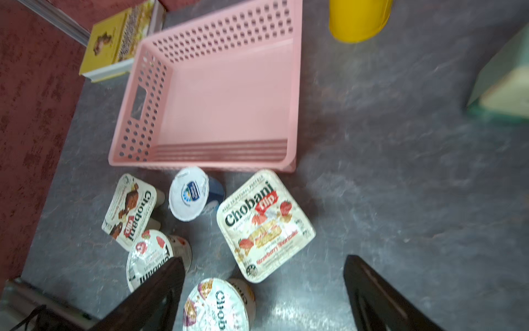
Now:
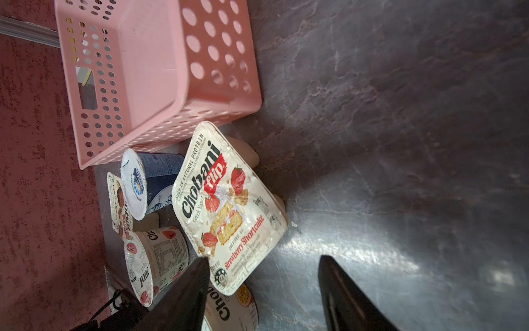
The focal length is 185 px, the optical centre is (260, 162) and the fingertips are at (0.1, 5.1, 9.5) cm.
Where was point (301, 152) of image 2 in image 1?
[313, 202]
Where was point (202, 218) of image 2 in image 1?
[243, 228]
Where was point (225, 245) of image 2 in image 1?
[261, 247]
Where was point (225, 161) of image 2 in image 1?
[278, 195]
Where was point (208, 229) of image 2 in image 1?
[247, 236]
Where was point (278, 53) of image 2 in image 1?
[309, 148]
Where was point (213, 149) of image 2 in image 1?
[268, 186]
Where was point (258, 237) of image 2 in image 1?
[291, 242]
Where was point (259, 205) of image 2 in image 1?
[298, 223]
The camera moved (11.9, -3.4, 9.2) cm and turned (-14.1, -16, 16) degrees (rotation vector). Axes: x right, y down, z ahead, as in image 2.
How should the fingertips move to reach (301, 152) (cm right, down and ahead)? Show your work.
In image 1: (313, 202)
Lens distortion: small
With the camera's turn undone = (313, 202) rotated by (14.1, 16, -16) degrees = (378, 133)
Parallax in x = 378 - 301 = 77 px
Pixels from centre = 378 - 260 = 118 px
Depth = (focal length × move right - pixels from centre × move ahead) / parallax = (185 × 11.9 - 118 × 9.2) / 77 = (2201.5 - 1085.6) / 77 = 1115.9 / 77 = 14.5 cm
Right of the camera = (x - centre x) × depth / focal length = (301 - 260) × 14.5 / 185 = 3.2 cm
Down from the camera = (y - centre y) × depth / focal length = (152 - 162) × 14.5 / 185 = -0.8 cm
Offset = (right, down, depth) - fingertips = (3.2, -0.8, 14.5) - (0.1, 5.1, 9.5) = (3.1, -5.9, 5.0) cm
Between the fingers? no
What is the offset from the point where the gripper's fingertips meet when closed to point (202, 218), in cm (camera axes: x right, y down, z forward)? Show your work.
In image 1: (243, 228)
Lens distortion: small
With the camera's turn undone = (243, 228) rotated by (14.1, 16, -16) degrees = (306, 176)
Parallax in x = 306 - 202 = 104 px
Pixels from centre = 306 - 260 = 46 px
Depth = (focal length × move right - pixels from centre × move ahead) / parallax = (185 × 11.9 - 46 × 9.2) / 104 = (2201.5 - 423.2) / 104 = 1778.3 / 104 = 17.1 cm
Right of the camera ≈ -5.4 cm
Down from the camera ≈ 4.9 cm
Offset = (right, down, depth) - fingertips = (-5.4, 4.9, 17.1) - (0.1, 5.1, 9.5) = (-5.5, -0.2, 7.6) cm
Between the fingers? no
